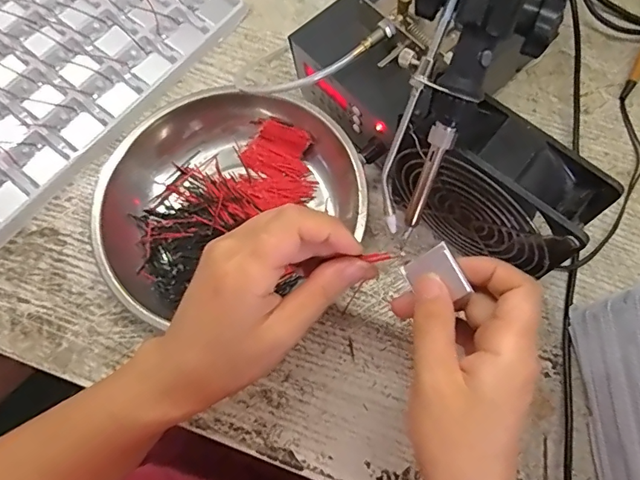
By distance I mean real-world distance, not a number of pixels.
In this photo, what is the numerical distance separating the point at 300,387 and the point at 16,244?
23.9 cm

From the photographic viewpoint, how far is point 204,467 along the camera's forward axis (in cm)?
45.9

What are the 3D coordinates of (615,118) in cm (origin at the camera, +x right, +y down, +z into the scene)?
(24.7, -10.2, 36.1)

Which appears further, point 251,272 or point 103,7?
point 103,7

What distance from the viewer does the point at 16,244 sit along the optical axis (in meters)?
0.38

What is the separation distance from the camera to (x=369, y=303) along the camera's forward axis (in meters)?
0.34

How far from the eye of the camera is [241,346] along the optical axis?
0.24m

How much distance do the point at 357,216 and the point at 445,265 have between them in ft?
0.34

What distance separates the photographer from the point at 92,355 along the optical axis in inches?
13.88

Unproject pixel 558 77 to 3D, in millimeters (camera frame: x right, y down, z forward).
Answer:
(204, -139, 376)

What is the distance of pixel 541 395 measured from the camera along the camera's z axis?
305 mm

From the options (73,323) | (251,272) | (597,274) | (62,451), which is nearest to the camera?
(251,272)

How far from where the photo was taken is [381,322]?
0.34m

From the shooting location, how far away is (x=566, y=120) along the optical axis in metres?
0.37

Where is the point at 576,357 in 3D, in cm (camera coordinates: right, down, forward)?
(18.1, 8.3, 30.7)

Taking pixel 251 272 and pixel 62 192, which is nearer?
pixel 251 272

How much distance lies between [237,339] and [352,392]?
12.2 centimetres

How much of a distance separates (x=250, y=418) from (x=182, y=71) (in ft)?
0.94

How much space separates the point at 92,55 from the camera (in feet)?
1.38

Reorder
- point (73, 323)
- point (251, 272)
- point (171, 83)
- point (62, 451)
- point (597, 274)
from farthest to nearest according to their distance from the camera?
point (171, 83) → point (73, 323) → point (597, 274) → point (62, 451) → point (251, 272)

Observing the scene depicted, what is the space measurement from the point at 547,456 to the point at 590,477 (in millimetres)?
30

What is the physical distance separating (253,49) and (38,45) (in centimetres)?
17.9

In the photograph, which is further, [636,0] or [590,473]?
[636,0]
